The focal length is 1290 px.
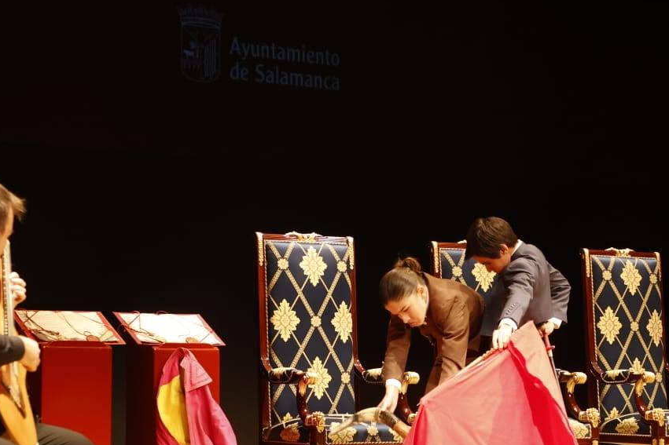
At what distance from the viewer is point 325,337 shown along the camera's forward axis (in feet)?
19.1

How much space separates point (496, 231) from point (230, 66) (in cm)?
218

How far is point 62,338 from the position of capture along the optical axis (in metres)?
5.18

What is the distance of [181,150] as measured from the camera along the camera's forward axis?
6231 mm

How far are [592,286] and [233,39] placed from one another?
2189mm

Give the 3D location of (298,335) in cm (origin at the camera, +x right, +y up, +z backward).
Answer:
(-16, -50, -576)

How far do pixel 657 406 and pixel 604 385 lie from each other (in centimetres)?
36

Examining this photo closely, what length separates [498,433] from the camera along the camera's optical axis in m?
4.20

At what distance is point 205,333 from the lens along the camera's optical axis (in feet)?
18.2

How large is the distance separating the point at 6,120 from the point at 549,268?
2.52m

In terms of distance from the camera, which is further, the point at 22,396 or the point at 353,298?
the point at 353,298

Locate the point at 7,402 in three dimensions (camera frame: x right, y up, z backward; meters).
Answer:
(-0.81, -0.45, -3.23)

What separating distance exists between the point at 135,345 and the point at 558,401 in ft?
6.40

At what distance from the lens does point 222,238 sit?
6385mm

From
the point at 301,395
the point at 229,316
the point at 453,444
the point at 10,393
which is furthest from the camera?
the point at 229,316

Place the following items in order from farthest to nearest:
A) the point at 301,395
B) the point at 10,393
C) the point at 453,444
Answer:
the point at 301,395, the point at 453,444, the point at 10,393

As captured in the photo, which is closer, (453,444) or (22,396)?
(22,396)

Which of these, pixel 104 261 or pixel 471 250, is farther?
pixel 104 261

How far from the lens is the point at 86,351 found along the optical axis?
17.1 feet

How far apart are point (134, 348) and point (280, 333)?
65 centimetres

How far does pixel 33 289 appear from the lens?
19.4 feet

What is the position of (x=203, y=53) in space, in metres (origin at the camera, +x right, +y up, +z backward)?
(-0.63, 0.81, -6.29)

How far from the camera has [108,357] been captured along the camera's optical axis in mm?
5261
